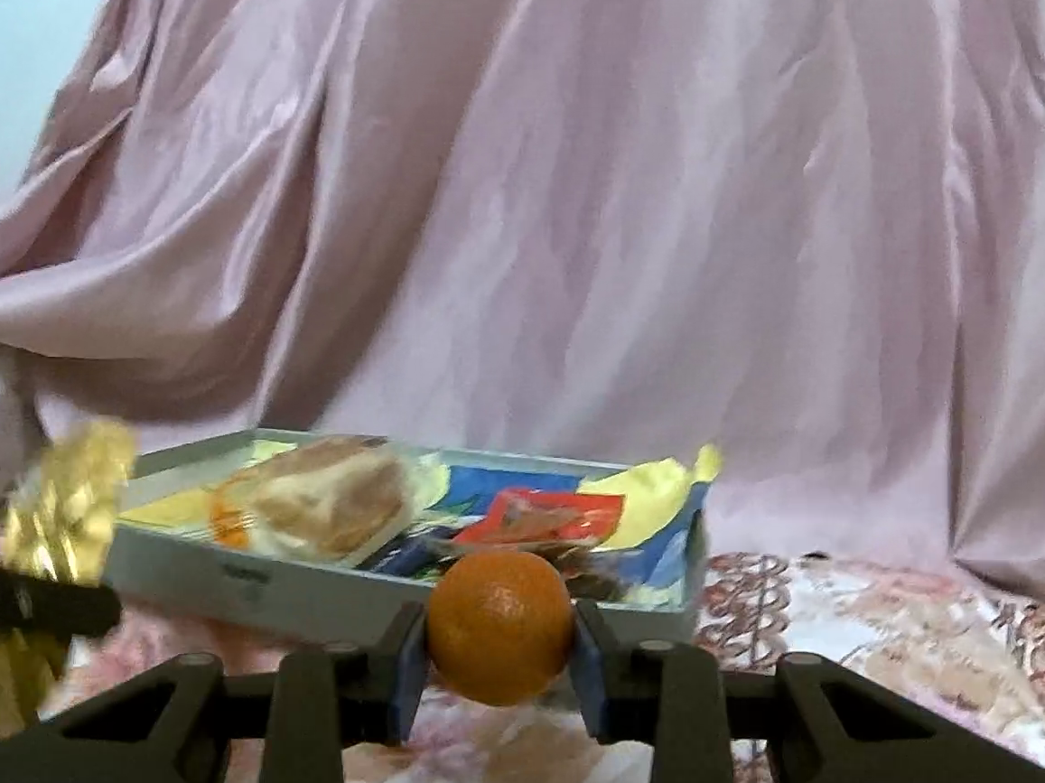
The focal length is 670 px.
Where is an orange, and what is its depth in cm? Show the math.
Pixel: (500, 610)
Opposite edges: (500, 550), (500, 705)
Apparent size = 705 - 550 = 155 px
Real size: about 3.1 cm
Depth = focal length * real size / apparent size = 670 * 3.1 / 155 = 13.4 cm
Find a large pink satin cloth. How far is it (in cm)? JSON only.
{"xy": [616, 144], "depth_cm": 47.7}
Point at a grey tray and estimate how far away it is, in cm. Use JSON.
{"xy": [305, 601], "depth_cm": 23.7}
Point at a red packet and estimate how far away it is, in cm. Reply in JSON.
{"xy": [521, 516], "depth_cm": 40.1}
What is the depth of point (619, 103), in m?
0.471
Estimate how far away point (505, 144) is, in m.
0.550
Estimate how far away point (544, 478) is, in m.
0.463
